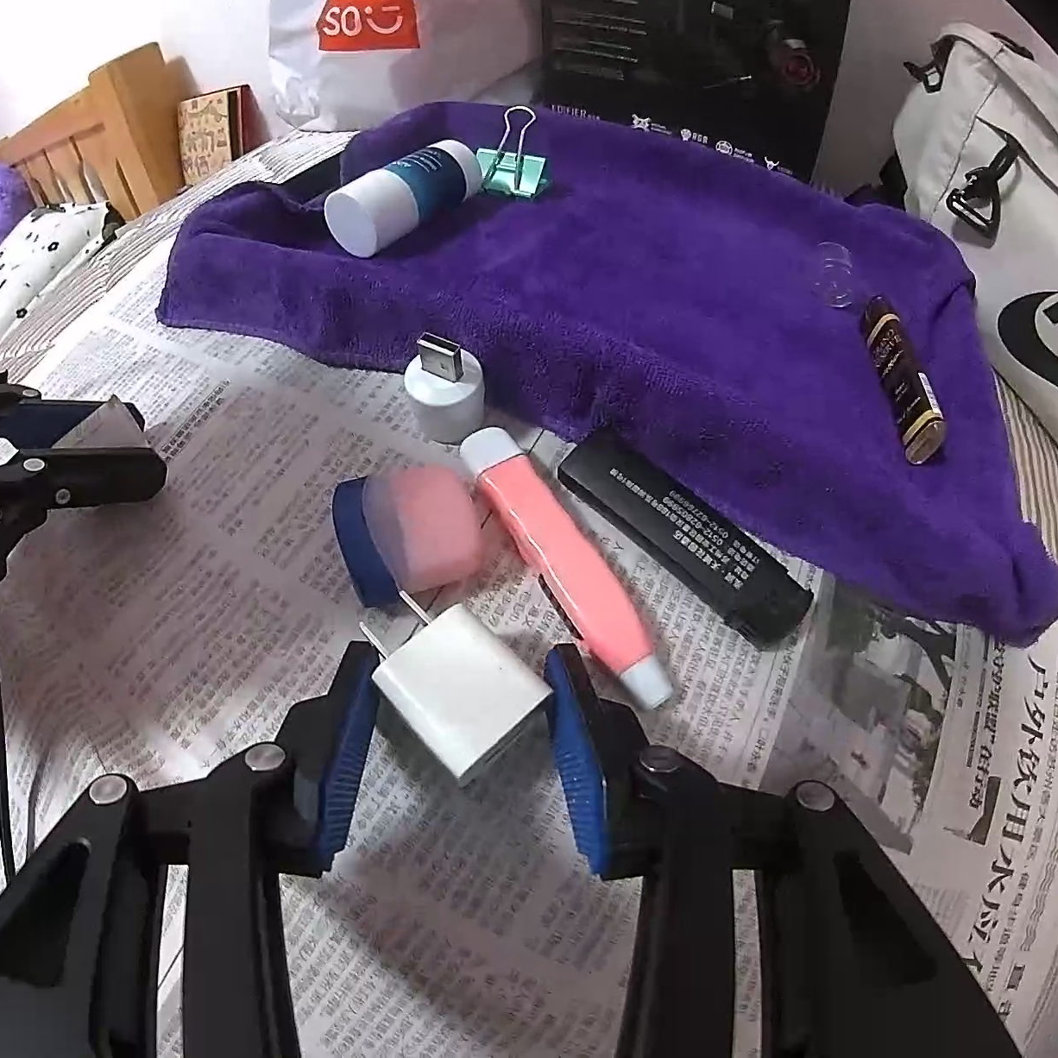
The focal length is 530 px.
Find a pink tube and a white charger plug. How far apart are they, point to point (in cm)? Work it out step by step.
Pink tube: pixel (549, 541), depth ≈ 13.2 cm
White charger plug: pixel (458, 685), depth ≈ 10.2 cm
Gap across the image ≈ 3.6 cm
Depth gap = 13.2 - 10.2 = 3.0 cm
Distance = sqrt(gap across the image^2 + depth gap^2) = sqrt(3.6^2 + 3.0^2) = 4.7 cm
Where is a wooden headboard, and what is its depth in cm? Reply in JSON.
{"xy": [108, 144], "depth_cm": 58.2}
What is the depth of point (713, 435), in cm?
12.6
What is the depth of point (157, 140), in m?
0.565
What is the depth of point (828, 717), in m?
0.111
